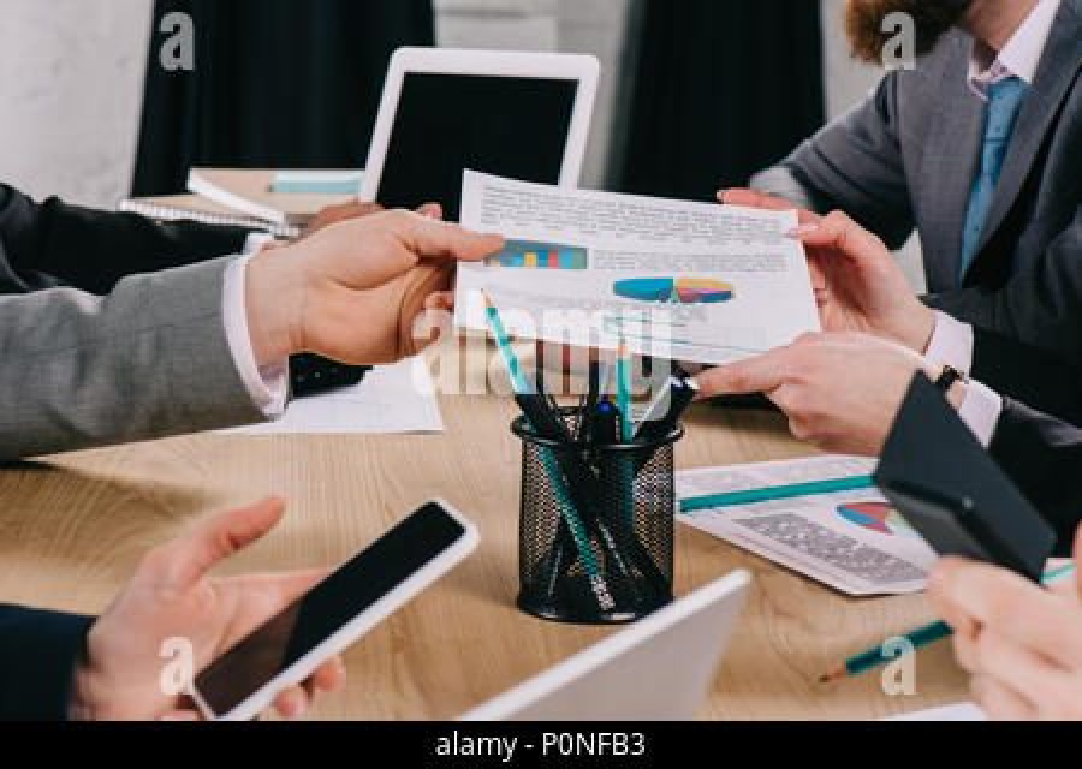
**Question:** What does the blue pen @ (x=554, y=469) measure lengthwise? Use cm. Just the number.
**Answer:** 16.7

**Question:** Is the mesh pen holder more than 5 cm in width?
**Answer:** Yep

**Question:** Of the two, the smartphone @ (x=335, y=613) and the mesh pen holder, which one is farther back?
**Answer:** mesh pen holder

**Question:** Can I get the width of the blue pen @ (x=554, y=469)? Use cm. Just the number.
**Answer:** 0.6

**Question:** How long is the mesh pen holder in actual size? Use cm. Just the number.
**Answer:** 10.6

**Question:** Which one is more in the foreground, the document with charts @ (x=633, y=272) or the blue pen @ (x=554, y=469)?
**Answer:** blue pen

